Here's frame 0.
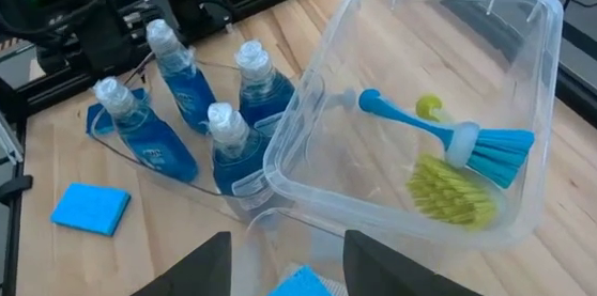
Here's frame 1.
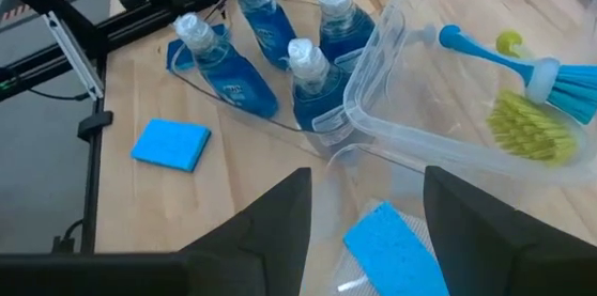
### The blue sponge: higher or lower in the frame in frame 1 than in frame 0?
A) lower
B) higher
B) higher

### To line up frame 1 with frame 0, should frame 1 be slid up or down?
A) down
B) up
A) down

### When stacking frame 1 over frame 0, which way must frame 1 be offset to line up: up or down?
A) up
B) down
B) down

